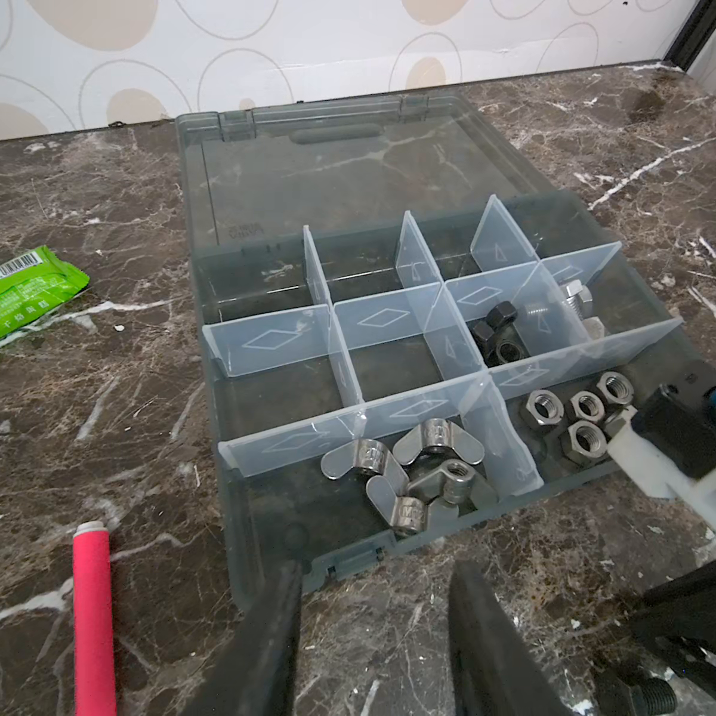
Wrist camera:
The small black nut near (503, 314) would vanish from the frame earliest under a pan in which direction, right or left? left
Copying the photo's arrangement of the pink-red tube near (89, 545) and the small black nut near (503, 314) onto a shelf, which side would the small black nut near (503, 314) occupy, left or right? right
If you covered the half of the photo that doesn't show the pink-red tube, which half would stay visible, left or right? left
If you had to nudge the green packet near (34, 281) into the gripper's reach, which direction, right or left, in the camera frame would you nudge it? right
